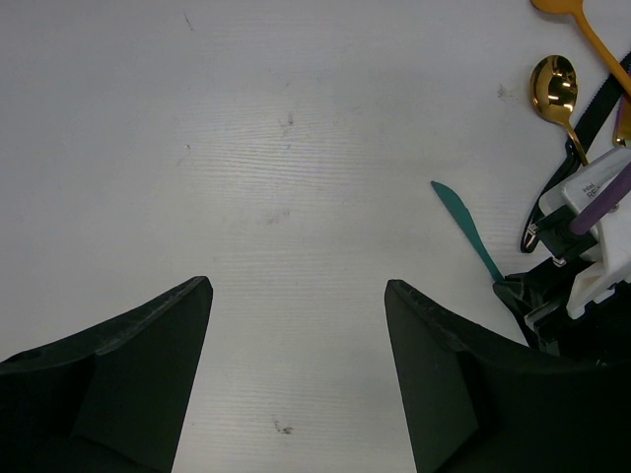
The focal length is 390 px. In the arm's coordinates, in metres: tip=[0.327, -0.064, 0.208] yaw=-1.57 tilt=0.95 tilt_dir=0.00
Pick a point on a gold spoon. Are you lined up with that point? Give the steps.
Gold spoon: pixel (553, 79)
Where the gripper would land, going straight down: (307, 277)
Error right in the image ≈ 0.205 m
Error up in the image ≈ 0.166 m
Image right, in the arm's axes = (cos(yaw), sin(yaw)) = (cos(-1.57), sin(-1.57)) = (0.001, -1.000)
Image up, in the arm's axes = (-sin(yaw), cos(yaw)) = (1.000, 0.001)
Move = error right × image right + error up × image up = 0.205 × (0.001, -1.000) + 0.166 × (1.000, 0.001) = (0.166, -0.205) m
New position = tip + move = (0.327, -0.064) + (0.166, -0.205) = (0.493, -0.269) m
Distance to move = √(0.166² + (-0.205)²) = 0.264 m
Lined up (within 0.02 m)? 0.264 ≥ 0.02, so no
